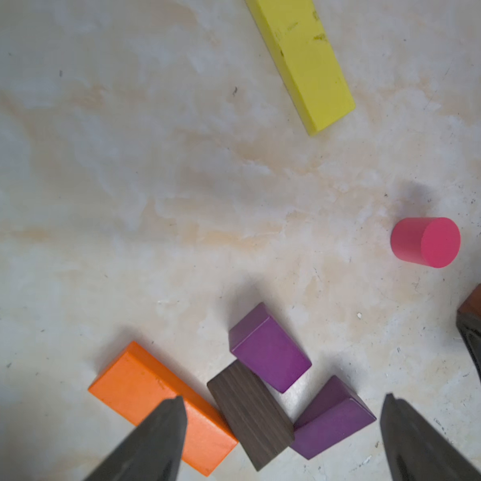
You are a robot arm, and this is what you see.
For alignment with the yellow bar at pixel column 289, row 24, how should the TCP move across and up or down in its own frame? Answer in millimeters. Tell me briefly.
Go 7 mm to the right and 127 mm up.
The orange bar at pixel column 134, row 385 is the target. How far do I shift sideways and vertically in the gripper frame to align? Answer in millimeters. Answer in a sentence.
The gripper should go 80 mm to the left and 42 mm down.
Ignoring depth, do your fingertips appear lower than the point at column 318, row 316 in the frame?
Yes.
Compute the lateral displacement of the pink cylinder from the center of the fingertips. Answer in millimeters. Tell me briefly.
92 mm to the right, roughly.
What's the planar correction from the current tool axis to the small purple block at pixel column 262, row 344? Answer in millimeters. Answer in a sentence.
It's 8 mm to the left and 29 mm down in the gripper's frame.
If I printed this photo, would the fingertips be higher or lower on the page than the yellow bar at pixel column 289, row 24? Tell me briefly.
The fingertips are lower in the photo.
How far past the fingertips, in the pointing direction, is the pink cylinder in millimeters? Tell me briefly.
90 mm forward.
